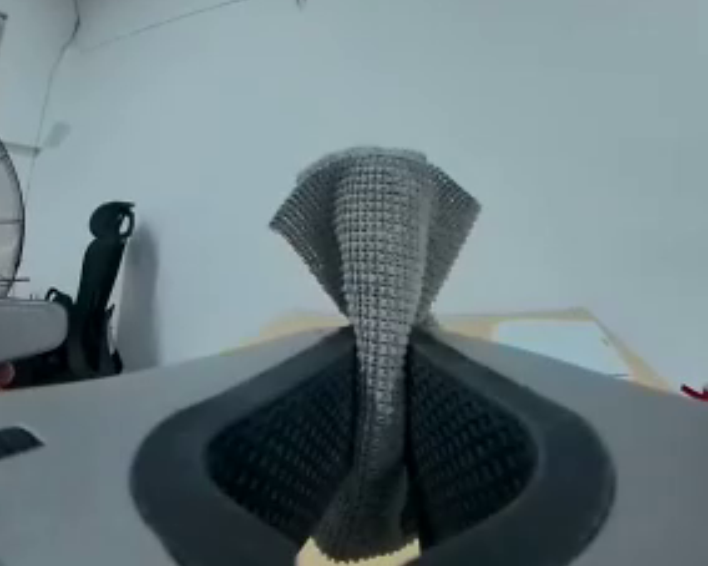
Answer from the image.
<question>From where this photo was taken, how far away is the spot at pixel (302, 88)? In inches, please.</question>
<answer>Estimated at 54.3 in.</answer>
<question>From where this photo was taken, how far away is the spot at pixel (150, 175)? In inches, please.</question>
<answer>Estimated at 68.2 in.</answer>
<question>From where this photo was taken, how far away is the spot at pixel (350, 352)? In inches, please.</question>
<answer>Estimated at 3.9 in.</answer>
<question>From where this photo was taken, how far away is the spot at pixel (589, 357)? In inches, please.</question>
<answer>Estimated at 24.7 in.</answer>
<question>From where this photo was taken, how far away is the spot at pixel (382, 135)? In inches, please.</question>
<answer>Estimated at 51.2 in.</answer>
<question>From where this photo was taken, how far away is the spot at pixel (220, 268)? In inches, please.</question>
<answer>Estimated at 64.5 in.</answer>
